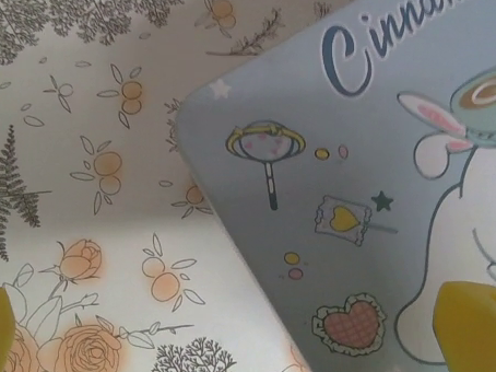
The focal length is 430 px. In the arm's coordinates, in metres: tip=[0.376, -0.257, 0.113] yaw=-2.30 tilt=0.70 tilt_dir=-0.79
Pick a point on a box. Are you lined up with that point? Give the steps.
Box: pixel (387, 160)
Going straight down, the gripper lands at: (212, 280)
Gap right in the picture ≈ 0.052 m
Gap up in the picture ≈ 0.038 m
Picture right, in the arm's axes = (cos(yaw), sin(yaw)) = (cos(-2.30), sin(-2.30)) = (-0.666, -0.746)
Picture up, in the arm's axes = (-sin(yaw), cos(yaw)) = (0.746, -0.666)
Move = gap right × picture right + gap up × picture up = 0.052 × (-0.666, -0.746) + 0.038 × (0.746, -0.666) = (-0.006, -0.064) m
Goal = tip + move = (0.376, -0.257) + (-0.006, -0.064) = (0.370, -0.321) m
Distance to move = √((-0.006)² + (-0.064)²) = 0.064 m
Lined up (within 0.02 m)? 0.064 ≥ 0.02, so no
